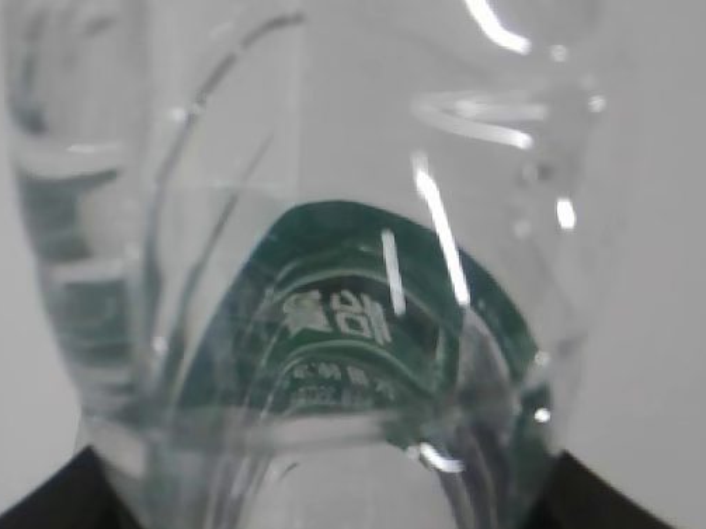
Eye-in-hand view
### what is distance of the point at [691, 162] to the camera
~28.5 cm.

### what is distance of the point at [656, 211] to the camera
~28.5 cm.

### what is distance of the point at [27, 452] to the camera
~33.2 cm.

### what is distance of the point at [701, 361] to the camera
~28.3 cm.

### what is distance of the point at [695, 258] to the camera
~28.3 cm.

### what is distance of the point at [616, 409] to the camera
~28.5 cm.

